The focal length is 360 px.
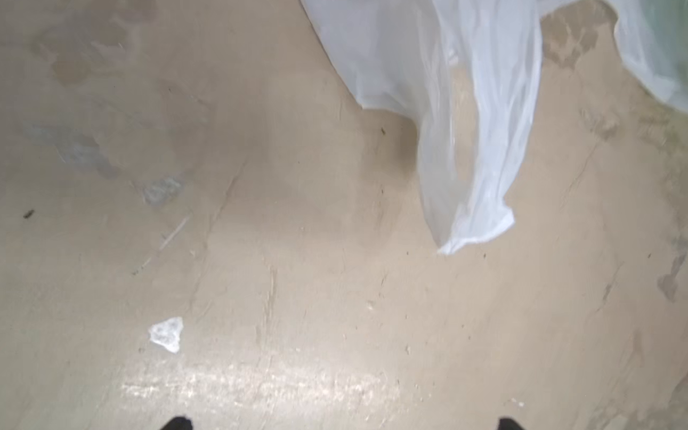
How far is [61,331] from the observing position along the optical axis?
17.0cm

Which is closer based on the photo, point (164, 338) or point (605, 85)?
point (164, 338)

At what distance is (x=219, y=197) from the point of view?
0.633 ft

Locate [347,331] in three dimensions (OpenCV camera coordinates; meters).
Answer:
(0.002, 0.068, 0.219)

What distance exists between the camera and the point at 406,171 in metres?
0.231

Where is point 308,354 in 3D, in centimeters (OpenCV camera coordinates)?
(-2.1, 7.8, 21.1)

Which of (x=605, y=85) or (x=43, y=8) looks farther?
(x=605, y=85)

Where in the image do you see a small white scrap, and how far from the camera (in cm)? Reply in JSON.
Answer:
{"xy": [168, 335], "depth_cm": 18.5}

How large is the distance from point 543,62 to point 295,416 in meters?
0.288

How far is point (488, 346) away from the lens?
0.256 meters

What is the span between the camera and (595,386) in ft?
0.971

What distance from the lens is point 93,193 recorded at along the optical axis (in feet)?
0.571

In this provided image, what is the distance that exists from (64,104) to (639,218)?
416 mm

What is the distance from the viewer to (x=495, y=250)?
25.7cm

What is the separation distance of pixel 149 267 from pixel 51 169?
0.060 metres

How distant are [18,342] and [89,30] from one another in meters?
0.140

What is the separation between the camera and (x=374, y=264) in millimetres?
224

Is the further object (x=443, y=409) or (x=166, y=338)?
(x=443, y=409)
